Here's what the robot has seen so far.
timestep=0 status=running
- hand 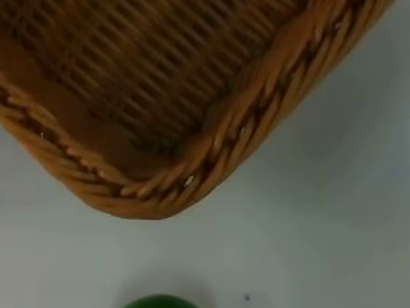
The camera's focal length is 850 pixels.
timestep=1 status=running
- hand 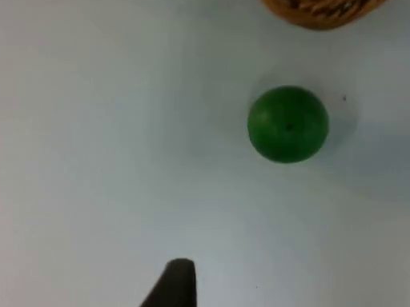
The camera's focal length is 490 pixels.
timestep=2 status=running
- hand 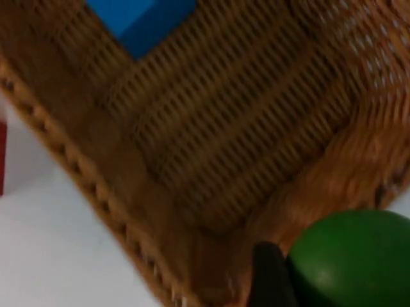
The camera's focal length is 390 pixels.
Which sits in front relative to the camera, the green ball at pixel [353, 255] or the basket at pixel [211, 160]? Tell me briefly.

The green ball, I think.

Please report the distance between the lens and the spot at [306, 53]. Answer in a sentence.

That's 24 centimeters.

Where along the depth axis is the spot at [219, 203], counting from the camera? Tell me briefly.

Approximately 24 centimeters.

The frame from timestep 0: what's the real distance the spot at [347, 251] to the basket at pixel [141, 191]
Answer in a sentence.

They're about 10 centimeters apart.

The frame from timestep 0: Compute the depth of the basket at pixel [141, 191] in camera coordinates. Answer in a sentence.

Its depth is about 28 centimeters.

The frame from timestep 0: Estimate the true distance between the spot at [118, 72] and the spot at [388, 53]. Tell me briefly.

Around 11 centimeters.

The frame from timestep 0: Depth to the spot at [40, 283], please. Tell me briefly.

Somewhere near 34 centimeters.

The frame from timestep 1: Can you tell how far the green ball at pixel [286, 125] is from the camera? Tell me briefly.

Looks like 25 centimeters.

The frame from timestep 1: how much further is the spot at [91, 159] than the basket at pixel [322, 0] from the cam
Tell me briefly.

8 centimeters more distance.

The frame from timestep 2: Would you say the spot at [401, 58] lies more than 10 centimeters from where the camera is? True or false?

true

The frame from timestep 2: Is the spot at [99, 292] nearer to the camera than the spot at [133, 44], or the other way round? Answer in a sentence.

The closer one is the spot at [133, 44].

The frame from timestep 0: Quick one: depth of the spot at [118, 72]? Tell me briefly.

Looks like 35 centimeters.

